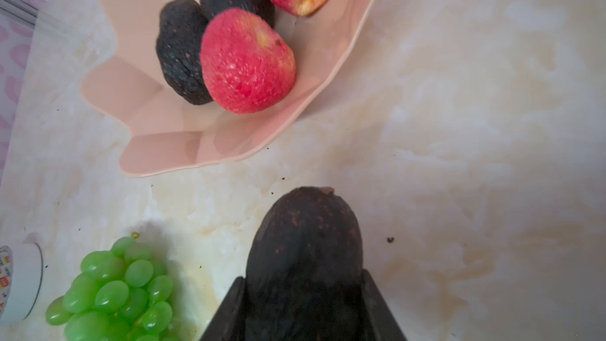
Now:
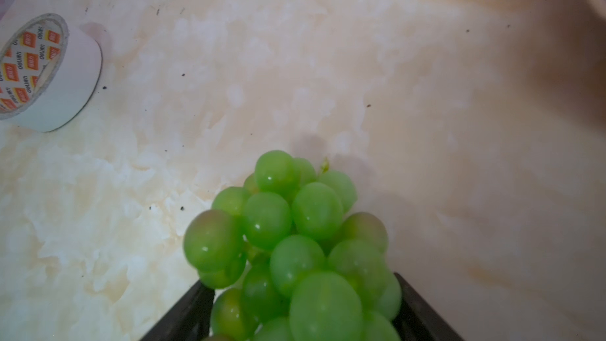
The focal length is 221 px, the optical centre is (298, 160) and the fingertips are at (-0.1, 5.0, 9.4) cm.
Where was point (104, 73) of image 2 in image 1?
[44, 258]
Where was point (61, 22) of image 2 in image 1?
[7, 248]
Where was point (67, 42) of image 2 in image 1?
[13, 258]
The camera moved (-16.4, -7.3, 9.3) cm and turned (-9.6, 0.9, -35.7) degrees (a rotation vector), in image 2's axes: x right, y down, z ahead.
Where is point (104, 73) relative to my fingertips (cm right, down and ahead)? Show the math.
Match in image 1: (44, 258)
Lens distortion: small
Corrected for the turn = (44, 258) rotated by (9.6, -0.9, 35.7) degrees = (37, 53)
Parallax in x = 37 - 104 = -67 px
Pixels from centre = 37 - 298 = -261 px
Depth = (focal length * move right - pixels from centre * move ahead) / parallax = (221 * (-16.4) - (-261) * 9.3) / (-67) = (-3624.4 - (-2427.3)) / (-67) = -1197.1 / (-67) = 17.9 cm
Right of the camera ~ -15.8 cm
Down from the camera ~ -6.6 cm
Offset = (right, down, depth) - fingertips = (-15.8, -6.6, 17.9) - (-0.1, 5.0, 9.4) = (-15.7, -11.6, 8.5) cm
Between the fingers? no
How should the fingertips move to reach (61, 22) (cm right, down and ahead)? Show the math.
Match in image 1: (7, 248)
Lens distortion: small
Corrected for the turn = (7, 248) rotated by (9.6, -0.9, 35.7) degrees = (7, 21)
Parallax in x = 7 - 61 = -54 px
Pixels from centre = 7 - 298 = -291 px
Depth = (focal length * move right - pixels from centre * move ahead) / parallax = (221 * (-16.4) - (-291) * 9.3) / (-54) = (-3624.4 - (-2706.3)) / (-54) = -918.1 / (-54) = 17.0 cm
Right of the camera ~ -18.2 cm
Down from the camera ~ -10.0 cm
Offset = (right, down, depth) - fingertips = (-18.2, -10.0, 17.0) - (-0.1, 5.0, 9.4) = (-18.1, -15.0, 7.6) cm
Between the fingers? no
